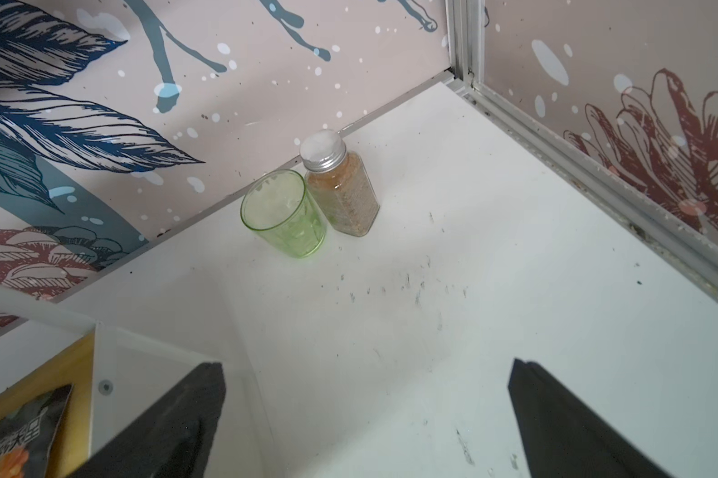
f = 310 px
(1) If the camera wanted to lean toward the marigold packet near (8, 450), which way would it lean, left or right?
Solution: left
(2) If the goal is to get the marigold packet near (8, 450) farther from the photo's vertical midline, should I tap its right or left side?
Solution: right
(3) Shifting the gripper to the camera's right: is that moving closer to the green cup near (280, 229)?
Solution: no
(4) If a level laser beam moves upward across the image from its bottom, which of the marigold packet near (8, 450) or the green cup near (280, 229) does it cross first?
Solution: the marigold packet
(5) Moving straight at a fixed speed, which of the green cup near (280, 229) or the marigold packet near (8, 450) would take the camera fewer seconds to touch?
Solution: the marigold packet
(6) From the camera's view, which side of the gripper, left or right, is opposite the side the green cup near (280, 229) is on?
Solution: right
